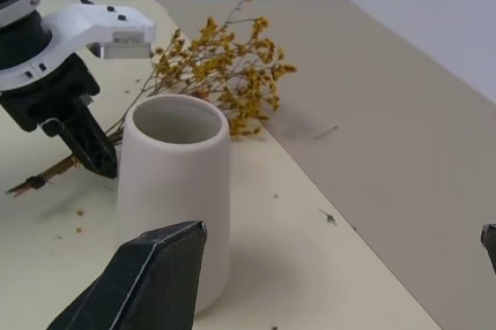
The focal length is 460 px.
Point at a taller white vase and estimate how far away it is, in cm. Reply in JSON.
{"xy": [174, 171], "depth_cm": 25.0}
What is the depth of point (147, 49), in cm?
33.9
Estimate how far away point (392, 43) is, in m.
0.820
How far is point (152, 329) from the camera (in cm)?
7.0
